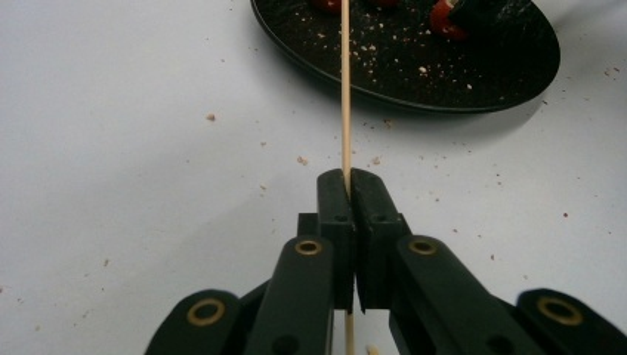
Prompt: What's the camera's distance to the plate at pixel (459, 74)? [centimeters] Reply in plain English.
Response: Maybe 19.7 cm.

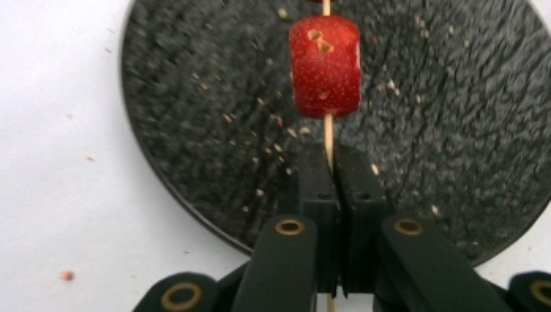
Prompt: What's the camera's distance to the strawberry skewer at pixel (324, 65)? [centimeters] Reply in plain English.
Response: Maybe 8.9 cm.

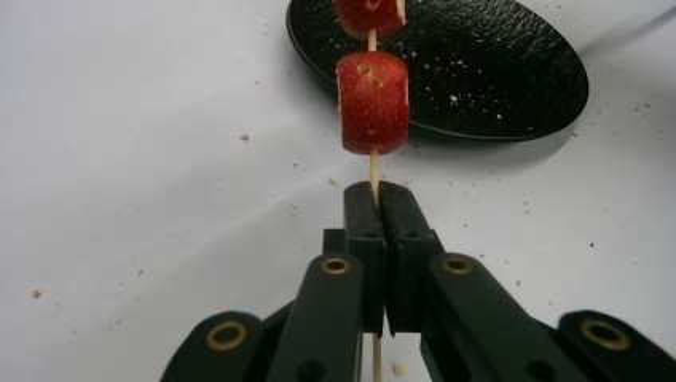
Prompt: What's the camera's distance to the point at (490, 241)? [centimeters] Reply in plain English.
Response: Maybe 16.9 cm.

